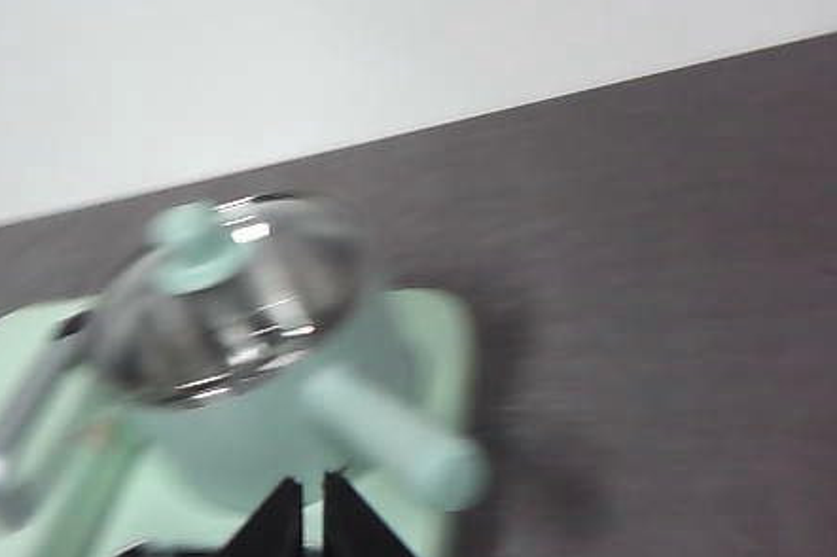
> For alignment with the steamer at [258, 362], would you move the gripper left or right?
left
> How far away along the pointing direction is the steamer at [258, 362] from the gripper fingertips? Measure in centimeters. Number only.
22.6
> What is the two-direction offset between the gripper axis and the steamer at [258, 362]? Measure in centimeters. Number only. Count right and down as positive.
(-2.2, 8.4)
